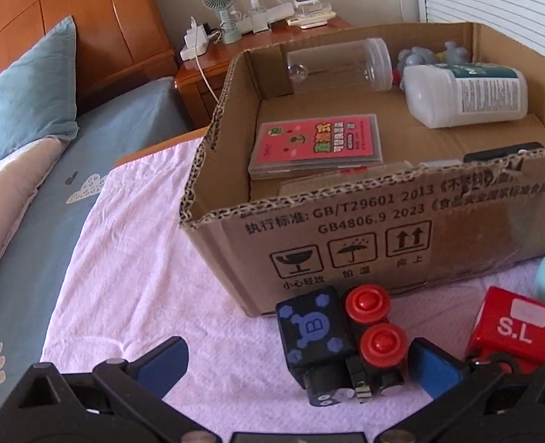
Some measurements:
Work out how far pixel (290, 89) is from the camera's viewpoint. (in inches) 13.0
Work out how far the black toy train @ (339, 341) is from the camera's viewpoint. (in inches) 5.0
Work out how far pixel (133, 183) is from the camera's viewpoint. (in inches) 12.9
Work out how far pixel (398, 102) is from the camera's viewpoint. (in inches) 10.7
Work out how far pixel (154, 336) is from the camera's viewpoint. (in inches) 7.4
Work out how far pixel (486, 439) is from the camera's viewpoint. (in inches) 1.8
